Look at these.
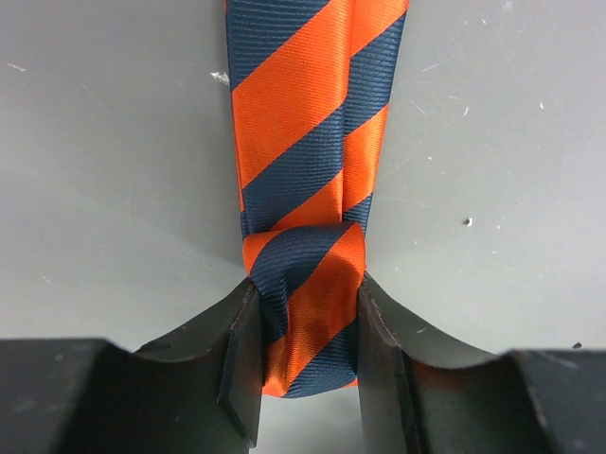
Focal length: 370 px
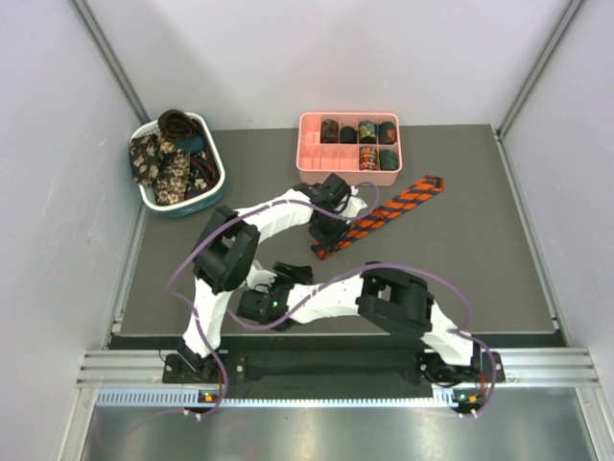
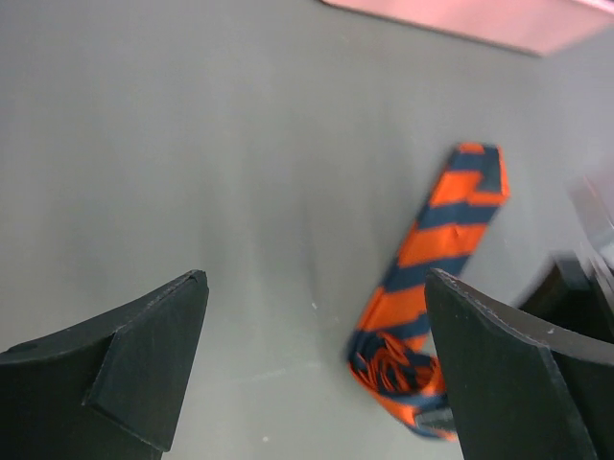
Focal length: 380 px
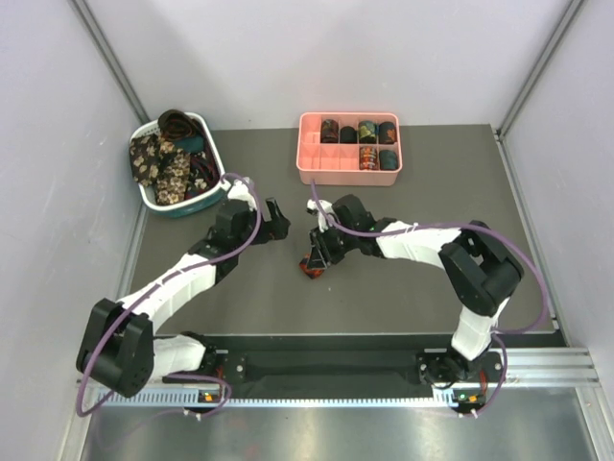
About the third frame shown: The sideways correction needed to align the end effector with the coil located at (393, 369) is 54 mm to the right.
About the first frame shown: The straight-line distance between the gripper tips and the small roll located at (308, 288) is 29 mm.
